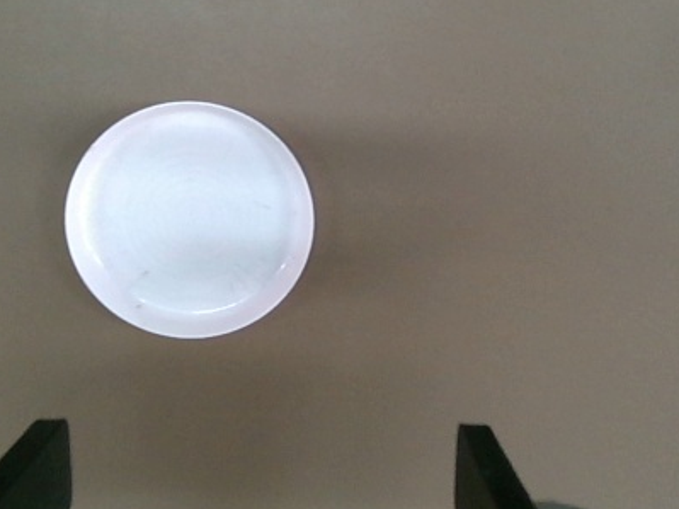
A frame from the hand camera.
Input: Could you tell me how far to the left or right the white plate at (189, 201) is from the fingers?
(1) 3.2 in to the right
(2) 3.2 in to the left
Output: 2
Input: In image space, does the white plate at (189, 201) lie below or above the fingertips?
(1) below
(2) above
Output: 2
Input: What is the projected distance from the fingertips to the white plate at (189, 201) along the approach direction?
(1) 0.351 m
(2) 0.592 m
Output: 1
